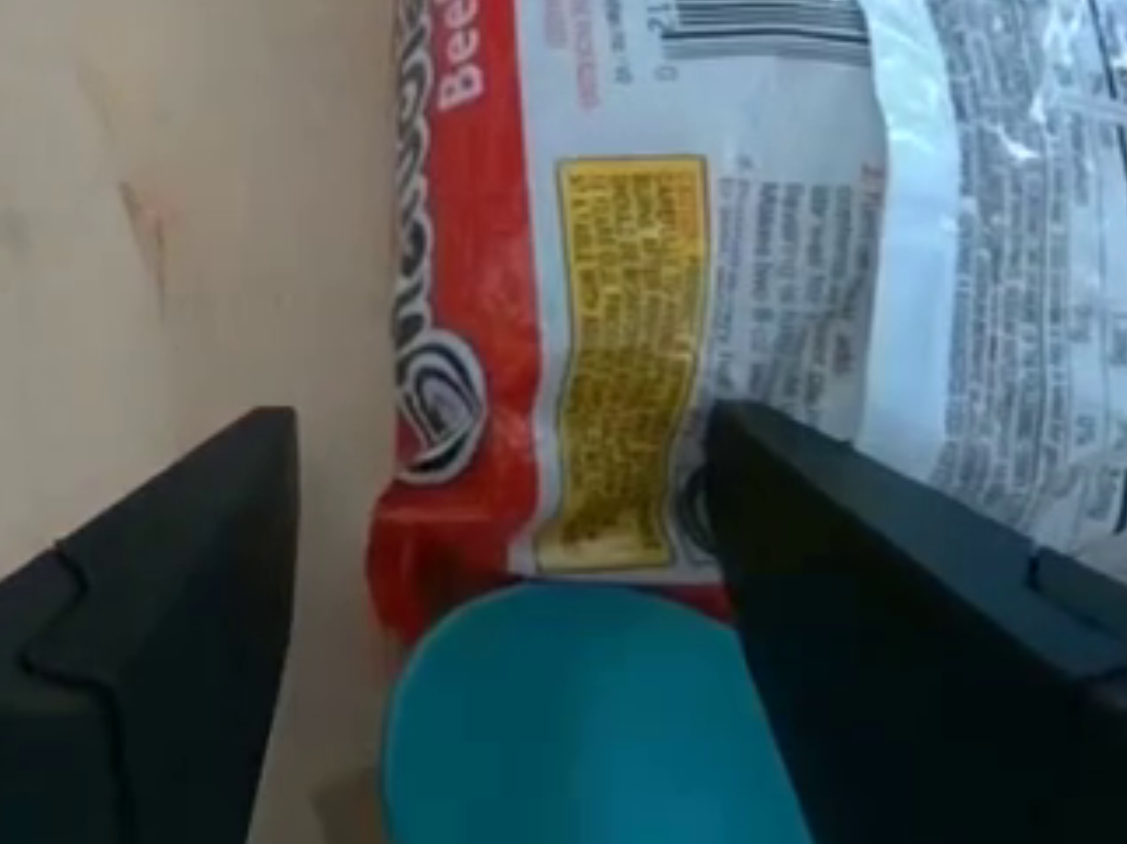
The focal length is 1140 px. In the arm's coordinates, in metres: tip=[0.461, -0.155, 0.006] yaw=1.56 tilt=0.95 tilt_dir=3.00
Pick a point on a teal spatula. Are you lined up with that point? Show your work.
Teal spatula: pixel (603, 744)
Spot straight below the gripper: (521, 460)
Gap right in the picture ≈ 0.005 m
Gap up in the picture ≈ -0.026 m
Picture right, in the arm's axes = (cos(yaw), sin(yaw)) = (cos(1.56), sin(1.56)) = (0.011, 1.000)
Picture up, in the arm's axes = (-sin(yaw), cos(yaw)) = (-1.000, 0.011)
Move = gap right × picture right + gap up × picture up = 0.005 × (0.011, 1.000) + (-0.026) × (-1.000, 0.011) = (0.026, 0.005) m
Target = tip + move = (0.461, -0.155) + (0.026, 0.005) = (0.487, -0.150) m
Distance to move = √(0.026² + 0.005²) = 0.026 m
Lined up (within 0.02 m)? 0.026 ≥ 0.02, so no
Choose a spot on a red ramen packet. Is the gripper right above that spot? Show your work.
Red ramen packet: pixel (827, 148)
Spot straight below the gripper: (521, 460)
Gap right in the picture ≈ 0.024 m
Gap up in the picture ≈ 0.020 m
Picture right, in the arm's axes = (cos(yaw), sin(yaw)) = (cos(1.56), sin(1.56)) = (0.011, 1.000)
Picture up, in the arm's axes = (-sin(yaw), cos(yaw)) = (-1.000, 0.011)
Move = gap right × picture right + gap up × picture up = 0.024 × (0.011, 1.000) + 0.020 × (-1.000, 0.011) = (-0.020, 0.024) m
Target = tip + move = (0.461, -0.155) + (-0.020, 0.024) = (0.441, -0.131) m
Distance to move = √((-0.020)² + 0.024²) = 0.031 m
Lined up (within 0.02 m)? 0.031 ≥ 0.02, so no
